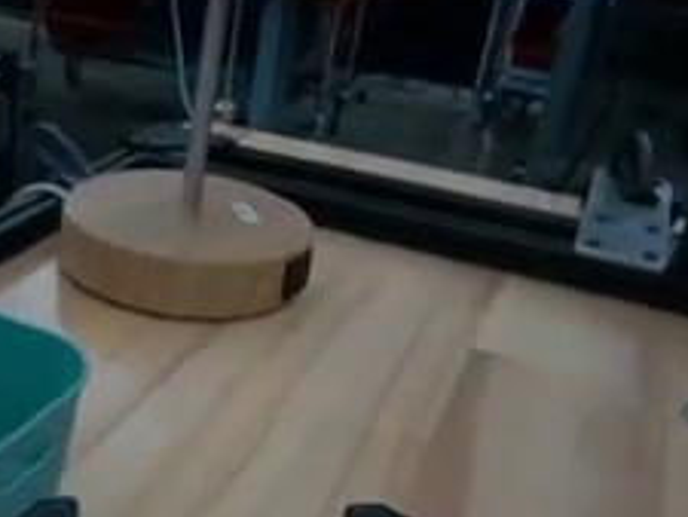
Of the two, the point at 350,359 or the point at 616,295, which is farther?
the point at 616,295

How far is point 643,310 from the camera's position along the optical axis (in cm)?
61.4

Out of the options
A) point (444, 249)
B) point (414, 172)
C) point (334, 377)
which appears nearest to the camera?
point (334, 377)

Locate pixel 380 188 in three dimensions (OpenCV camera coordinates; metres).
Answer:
(0.021, -0.046, 0.699)

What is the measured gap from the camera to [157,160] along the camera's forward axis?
2.242 ft

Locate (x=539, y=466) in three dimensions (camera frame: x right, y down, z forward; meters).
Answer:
(0.080, 0.088, 0.436)

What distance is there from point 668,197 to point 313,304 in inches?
10.19

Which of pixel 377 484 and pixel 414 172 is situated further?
pixel 414 172

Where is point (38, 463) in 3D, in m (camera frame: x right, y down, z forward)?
(-0.097, 0.065, 0.304)

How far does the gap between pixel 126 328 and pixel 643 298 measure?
1.008 ft

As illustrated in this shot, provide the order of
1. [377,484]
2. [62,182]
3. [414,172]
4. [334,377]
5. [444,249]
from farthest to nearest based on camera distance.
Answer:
[414,172], [444,249], [62,182], [334,377], [377,484]

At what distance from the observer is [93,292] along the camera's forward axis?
0.52 metres

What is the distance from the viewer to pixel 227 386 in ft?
1.48

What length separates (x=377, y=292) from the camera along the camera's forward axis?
0.58 m

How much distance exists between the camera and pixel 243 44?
2985mm

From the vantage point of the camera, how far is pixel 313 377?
473mm

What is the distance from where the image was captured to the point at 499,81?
12.054 ft

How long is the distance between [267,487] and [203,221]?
0.20 metres

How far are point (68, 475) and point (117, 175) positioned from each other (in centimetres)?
26.4

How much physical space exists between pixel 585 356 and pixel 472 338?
56 millimetres

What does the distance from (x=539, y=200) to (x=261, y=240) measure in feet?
0.92

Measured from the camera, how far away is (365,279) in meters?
0.59

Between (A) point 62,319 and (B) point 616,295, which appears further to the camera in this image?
(B) point 616,295
